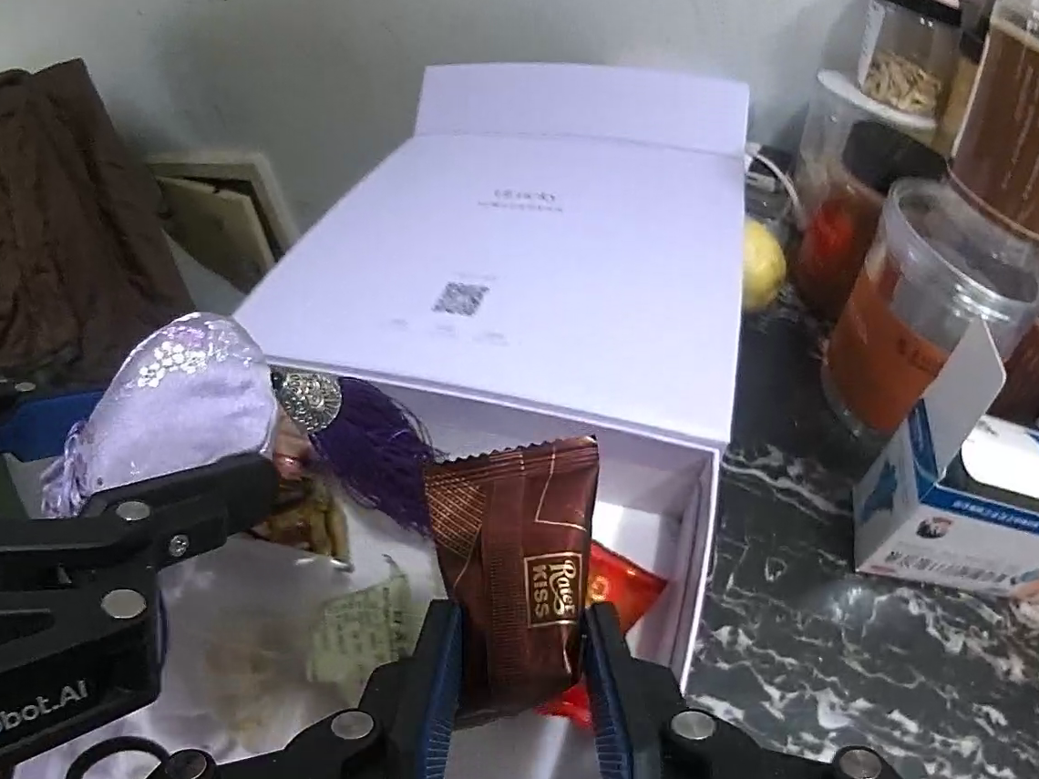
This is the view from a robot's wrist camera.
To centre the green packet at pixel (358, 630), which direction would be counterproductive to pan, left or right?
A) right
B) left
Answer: A)
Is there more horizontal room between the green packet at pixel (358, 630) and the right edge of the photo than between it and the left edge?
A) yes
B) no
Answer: A)
